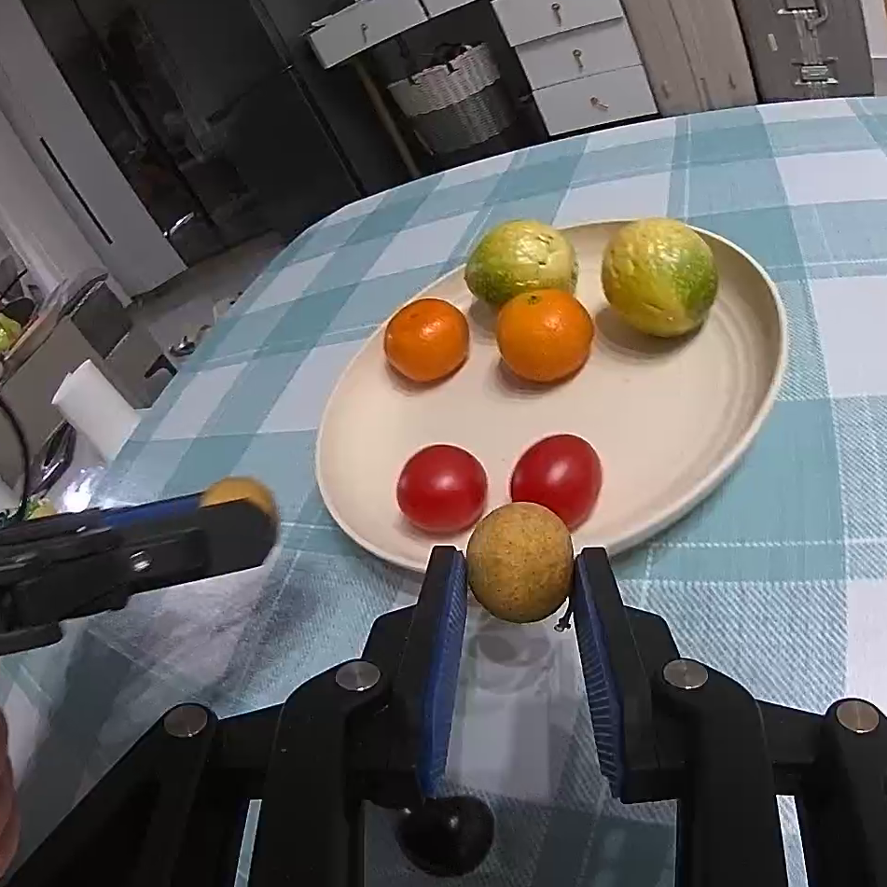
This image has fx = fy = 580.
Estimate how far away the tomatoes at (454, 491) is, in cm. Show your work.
True size ≈ 3.0 cm
Edge pixels: (396, 484), (486, 496)
Size in pixels = √((486 - 396)² + (496 - 484)²) = 91 px
Distance = focal length · true size / size in pixels = 580 · 3.0 / 91 = 19.1 cm
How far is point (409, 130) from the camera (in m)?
2.109
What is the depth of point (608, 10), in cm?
143.8
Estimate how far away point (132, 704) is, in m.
0.213
